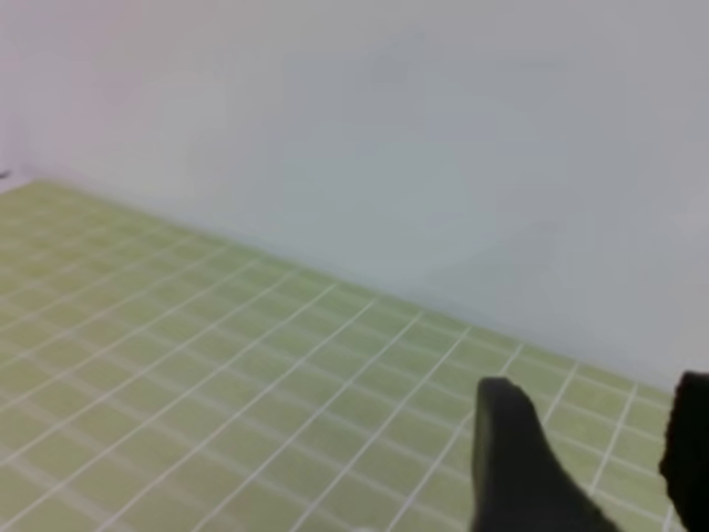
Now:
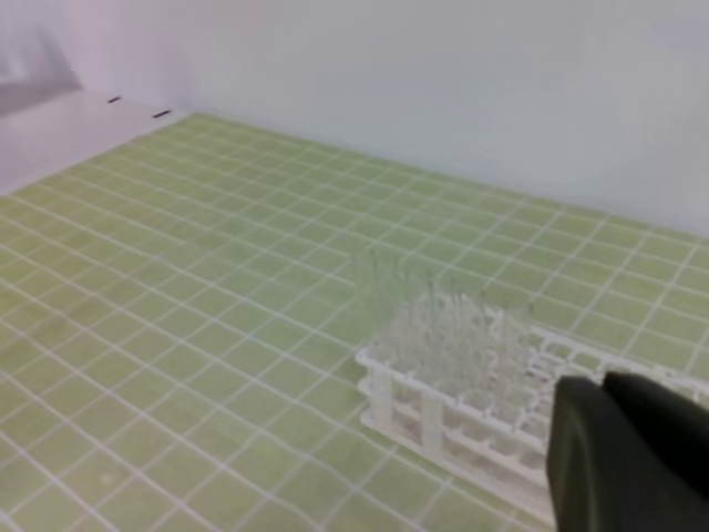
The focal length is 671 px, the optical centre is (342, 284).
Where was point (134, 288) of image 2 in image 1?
out of view
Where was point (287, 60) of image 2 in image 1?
[161, 126]
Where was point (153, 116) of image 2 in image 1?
out of view
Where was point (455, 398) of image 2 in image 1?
out of view
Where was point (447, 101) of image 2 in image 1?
[364, 198]
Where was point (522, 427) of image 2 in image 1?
out of view
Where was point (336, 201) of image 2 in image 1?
[212, 321]
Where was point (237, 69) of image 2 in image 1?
[96, 131]
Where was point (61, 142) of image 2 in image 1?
out of view
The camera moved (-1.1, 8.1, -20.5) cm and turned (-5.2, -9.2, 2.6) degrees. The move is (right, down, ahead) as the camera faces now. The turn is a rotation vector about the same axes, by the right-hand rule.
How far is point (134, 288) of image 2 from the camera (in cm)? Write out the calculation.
Match in image 1: out of view, so can't triangulate
Estimated depth: about 68.6 cm
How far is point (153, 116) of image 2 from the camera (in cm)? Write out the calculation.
Match in image 1: out of view, so can't triangulate
Estimated depth: about 109.7 cm
